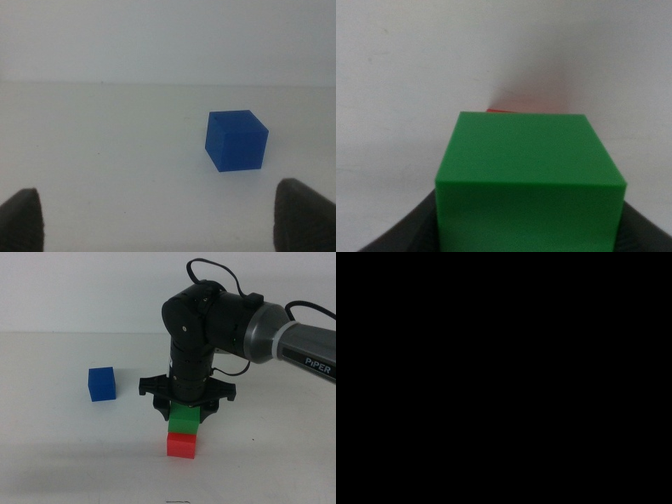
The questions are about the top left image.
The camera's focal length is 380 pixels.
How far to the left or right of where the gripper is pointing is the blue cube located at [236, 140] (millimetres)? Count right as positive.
+92

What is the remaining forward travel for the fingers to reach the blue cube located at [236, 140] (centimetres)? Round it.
28

